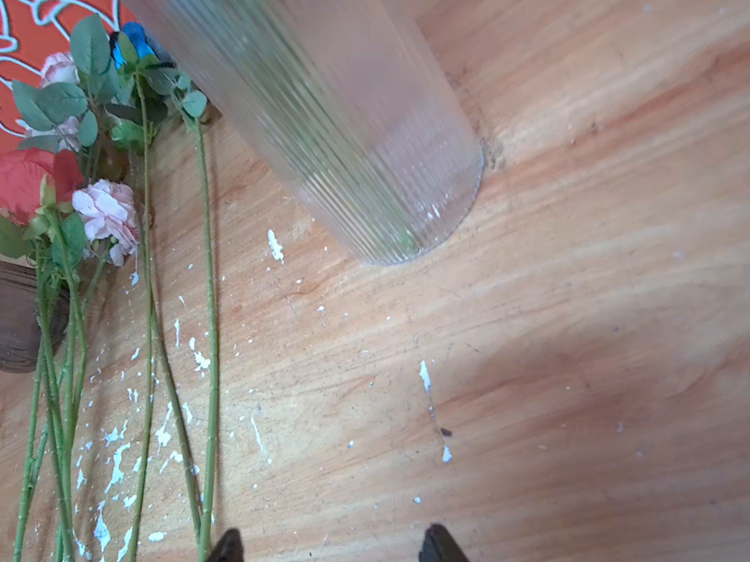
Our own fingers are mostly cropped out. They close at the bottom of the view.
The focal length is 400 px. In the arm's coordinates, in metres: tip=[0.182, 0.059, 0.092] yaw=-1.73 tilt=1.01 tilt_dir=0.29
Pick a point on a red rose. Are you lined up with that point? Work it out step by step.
Red rose: at (19, 169)
Where the gripper would land, going straight down: (452, 525)
Offset right in the picture ~ -0.311 m
Offset up in the picture ~ 0.254 m
Picture right, in the arm's axes = (cos(yaw), sin(yaw)) = (cos(-1.73), sin(-1.73)) = (-0.159, -0.987)
Picture up, in the arm's axes = (-sin(yaw), cos(yaw)) = (0.987, -0.159)
Move = offset right * picture right + offset up * picture up = -0.311 * (-0.159, -0.987) + 0.254 * (0.987, -0.159) = (0.300, 0.267) m
Target = tip + move = (0.182, 0.059) + (0.300, 0.267) = (0.482, 0.326) m
Length of the move = sqrt(0.300**2 + 0.267**2) = 0.402 m
Lined up (within 0.02 m)? 0.402 >= 0.02, so no
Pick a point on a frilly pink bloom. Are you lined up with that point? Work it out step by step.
Frilly pink bloom: at (106, 201)
Where the gripper would land, going straight down: (452, 525)
Offset right in the picture ~ -0.267 m
Offset up in the picture ~ 0.238 m
Picture right, in the arm's axes = (cos(yaw), sin(yaw)) = (cos(-1.73), sin(-1.73)) = (-0.159, -0.987)
Picture up, in the arm's axes = (-sin(yaw), cos(yaw)) = (0.987, -0.159)
Move = offset right * picture right + offset up * picture up = -0.267 * (-0.159, -0.987) + 0.238 * (0.987, -0.159) = (0.277, 0.226) m
Target = tip + move = (0.182, 0.059) + (0.277, 0.226) = (0.459, 0.285) m
Length of the move = sqrt(0.277**2 + 0.226**2) = 0.357 m
Lined up (within 0.02 m)? 0.357 >= 0.02, so no
